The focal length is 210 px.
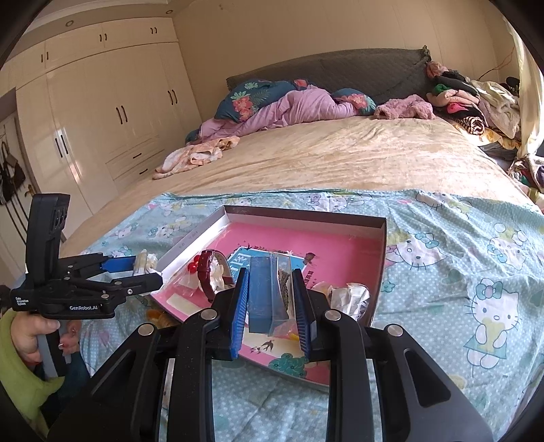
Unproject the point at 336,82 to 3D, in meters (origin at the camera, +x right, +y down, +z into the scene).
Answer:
(0.598, -1.282, 1.510)

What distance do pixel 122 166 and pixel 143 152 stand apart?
32.8cm

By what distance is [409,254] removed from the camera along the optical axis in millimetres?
234

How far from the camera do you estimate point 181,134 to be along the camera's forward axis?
7.965 feet

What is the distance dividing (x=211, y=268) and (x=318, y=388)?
167 millimetres

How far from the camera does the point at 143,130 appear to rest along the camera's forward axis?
75.43 inches

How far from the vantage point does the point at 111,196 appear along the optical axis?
5.612 ft

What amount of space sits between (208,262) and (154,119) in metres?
2.582

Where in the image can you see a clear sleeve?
[265,296]

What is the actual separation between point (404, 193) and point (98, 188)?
236.3 cm

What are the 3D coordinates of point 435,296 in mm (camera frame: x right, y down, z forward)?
(185, 83, 169)

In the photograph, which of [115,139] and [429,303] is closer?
[429,303]

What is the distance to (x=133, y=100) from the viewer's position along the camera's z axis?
5.501 feet

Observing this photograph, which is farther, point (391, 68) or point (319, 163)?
point (391, 68)

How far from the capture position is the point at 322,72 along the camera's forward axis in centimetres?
152.9

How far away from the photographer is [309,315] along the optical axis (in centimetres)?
7.7

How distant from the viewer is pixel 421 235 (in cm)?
25.3
